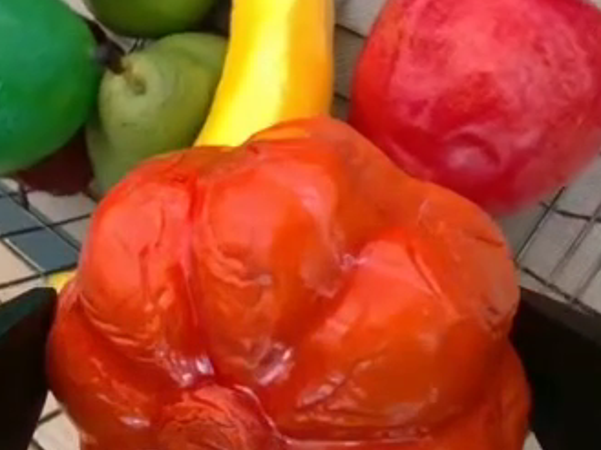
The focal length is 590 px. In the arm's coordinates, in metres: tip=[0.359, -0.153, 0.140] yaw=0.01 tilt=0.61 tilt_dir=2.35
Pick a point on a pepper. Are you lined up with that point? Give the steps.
Pepper: pixel (296, 324)
Where the gripper would land if lowered vertically: (273, 309)
Error right in the image ≈ 0.014 m
Error up in the image ≈ 0.001 m
Image right, in the arm's axes = (cos(yaw), sin(yaw)) = (cos(0.01), sin(0.01)) = (1.000, 0.010)
Image up, in the arm's axes = (-sin(yaw), cos(yaw)) = (-0.010, 1.000)
Move = error right × image right + error up × image up = 0.014 × (1.000, 0.010) + 0.001 × (-0.010, 1.000) = (0.014, 0.001) m
Target = tip + move = (0.359, -0.153) + (0.014, 0.001) = (0.373, -0.152) m
Distance to move = √(0.014² + 0.001²) = 0.014 m
Lined up (within 0.02 m)? 0.014 < 0.02, so yes
